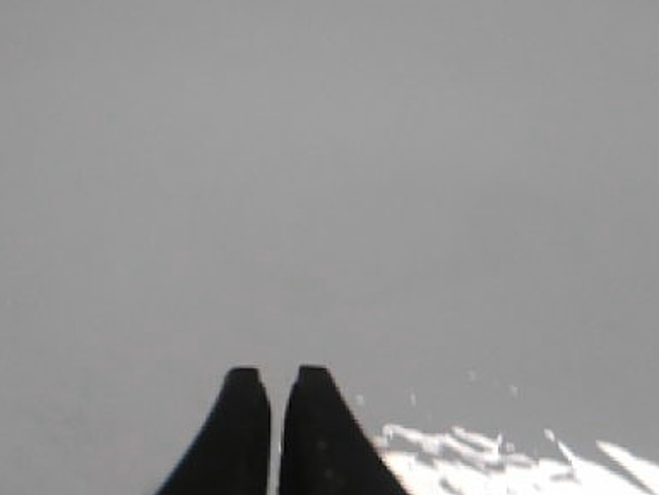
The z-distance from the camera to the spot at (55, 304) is twenty-seven centimetres.
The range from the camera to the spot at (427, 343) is twenty-eight centimetres.
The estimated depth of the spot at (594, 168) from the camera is thirty-three centimetres.
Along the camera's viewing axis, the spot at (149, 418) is twenty-five centimetres out.
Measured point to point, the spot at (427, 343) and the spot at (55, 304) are twelve centimetres apart.
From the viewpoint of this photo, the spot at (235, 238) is twenty-nine centimetres away.
